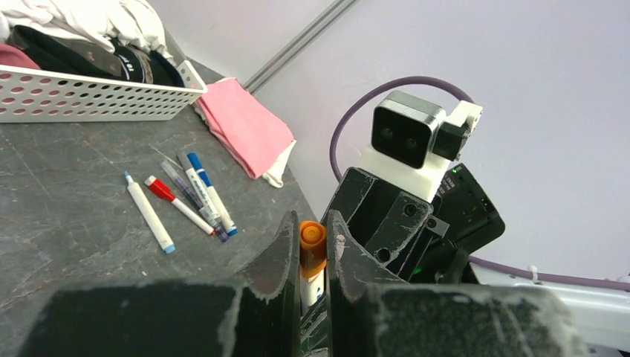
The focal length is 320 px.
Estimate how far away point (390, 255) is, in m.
0.187
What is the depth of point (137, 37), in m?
0.427
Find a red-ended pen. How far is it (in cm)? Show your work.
Pixel: (154, 184)
Edges: (147, 178), (210, 233)
Size in pixels = √((210 − 147)² + (233 − 178)²) = 84 px
True size ≈ 10.7 cm
Distance from the camera = focal length × true size / size in pixels = 320 × 10.7 / 84 = 40.8 cm
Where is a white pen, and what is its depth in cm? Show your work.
Pixel: (134, 189)
Edges: (124, 172), (171, 252)
Size in pixels = √((171 − 124)² + (252 − 172)²) = 93 px
True size ≈ 11.2 cm
Distance from the camera = focal length × true size / size in pixels = 320 × 11.2 / 93 = 38.5 cm
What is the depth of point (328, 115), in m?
0.822
